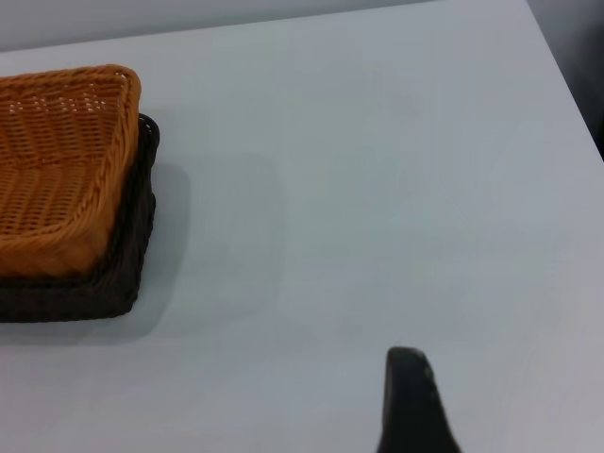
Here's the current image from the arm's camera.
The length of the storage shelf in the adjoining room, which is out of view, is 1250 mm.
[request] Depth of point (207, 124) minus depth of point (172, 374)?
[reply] 6.3 inches farther.
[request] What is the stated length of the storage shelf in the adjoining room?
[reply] The stated length of the storage shelf is 1250 mm.
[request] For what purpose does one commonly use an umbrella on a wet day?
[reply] One commonly uses an umbrella to stay dry in the rain.
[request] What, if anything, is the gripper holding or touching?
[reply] The gripper does not appear to be holding or touching anything.
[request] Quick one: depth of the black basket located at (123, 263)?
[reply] About 19.0 inches from the camera.
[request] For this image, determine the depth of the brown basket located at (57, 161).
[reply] 25.2 inches from the camera.
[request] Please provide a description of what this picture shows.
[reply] The picture shows a pale, mostly empty tabletop with an orange-brown woven basket resting in a darker one at the left edge, and a black gripper finger at the bottom.
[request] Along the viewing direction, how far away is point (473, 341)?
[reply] Its depth is about 19.4 inches.
